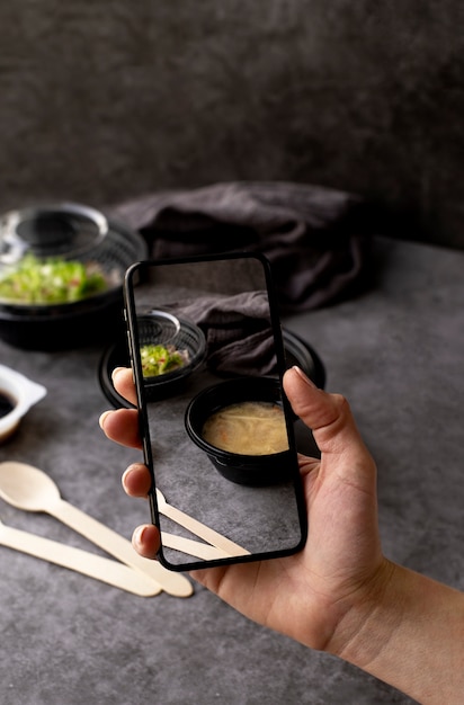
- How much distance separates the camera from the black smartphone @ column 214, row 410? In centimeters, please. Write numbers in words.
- sixty-five centimetres
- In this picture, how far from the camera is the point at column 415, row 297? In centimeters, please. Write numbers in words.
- ninety-six centimetres
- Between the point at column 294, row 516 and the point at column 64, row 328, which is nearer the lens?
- the point at column 294, row 516
